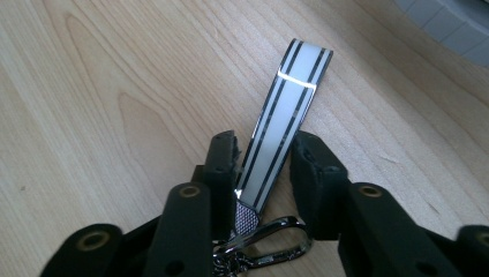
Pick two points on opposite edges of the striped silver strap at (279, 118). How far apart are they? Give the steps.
Actual span ≈ 7.2 cm
Opposite edges: (236, 216), (312, 45)
Span in pixels = sqrt((312 - 236)^2 + (216 - 45)^2) = 187 px
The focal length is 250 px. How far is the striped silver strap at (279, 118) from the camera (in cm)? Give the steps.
Distance = focal length * actual span / span in pixels = 250 * 7.2 / 187 = 9.6 cm
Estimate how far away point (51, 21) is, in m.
0.138
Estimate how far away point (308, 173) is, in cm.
7.6
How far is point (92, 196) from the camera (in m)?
0.122
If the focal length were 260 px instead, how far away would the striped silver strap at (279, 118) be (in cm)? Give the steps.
Distance = focal length * actual span / span in pixels = 260 * 7.2 / 187 = 10.0 cm
